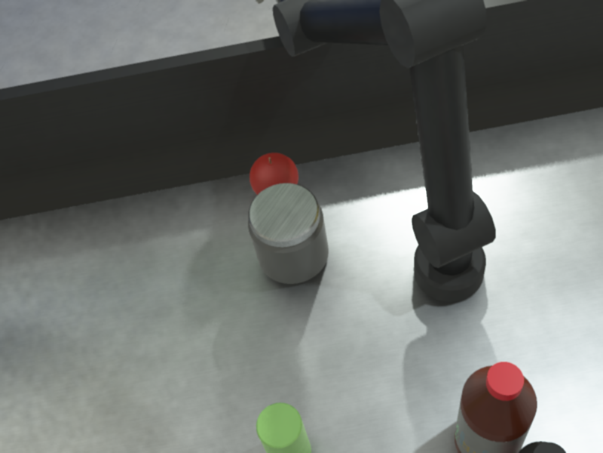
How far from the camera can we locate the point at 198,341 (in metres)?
0.859

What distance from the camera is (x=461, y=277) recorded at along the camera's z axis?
0.827m

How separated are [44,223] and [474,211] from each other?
1.864 ft

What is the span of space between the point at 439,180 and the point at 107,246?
0.456 metres

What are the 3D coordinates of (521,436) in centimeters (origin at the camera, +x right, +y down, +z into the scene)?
(19.8, 18.8, 65.8)

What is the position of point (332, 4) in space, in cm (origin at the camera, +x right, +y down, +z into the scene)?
(3.2, -23.0, 76.1)

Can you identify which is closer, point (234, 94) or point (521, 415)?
point (521, 415)

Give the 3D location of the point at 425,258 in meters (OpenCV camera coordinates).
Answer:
(0.143, 0.037, 0.846)

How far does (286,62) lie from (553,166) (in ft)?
1.199

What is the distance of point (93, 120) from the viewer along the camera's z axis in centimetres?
95.0

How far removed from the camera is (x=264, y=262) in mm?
862

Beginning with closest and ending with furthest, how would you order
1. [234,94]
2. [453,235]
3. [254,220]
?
[453,235] < [254,220] < [234,94]

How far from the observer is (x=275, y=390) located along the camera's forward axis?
815 millimetres

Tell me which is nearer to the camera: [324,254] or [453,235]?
[453,235]

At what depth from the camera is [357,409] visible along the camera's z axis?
0.792 metres

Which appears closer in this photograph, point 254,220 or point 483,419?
point 483,419

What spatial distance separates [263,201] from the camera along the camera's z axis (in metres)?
0.841

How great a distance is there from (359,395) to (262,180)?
292 mm

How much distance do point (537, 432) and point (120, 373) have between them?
464mm

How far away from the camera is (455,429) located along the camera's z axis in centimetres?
74.4

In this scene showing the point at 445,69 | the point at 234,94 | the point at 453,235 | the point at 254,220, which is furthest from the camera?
the point at 234,94

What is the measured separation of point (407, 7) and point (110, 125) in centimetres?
50.2

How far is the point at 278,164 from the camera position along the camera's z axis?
920 mm
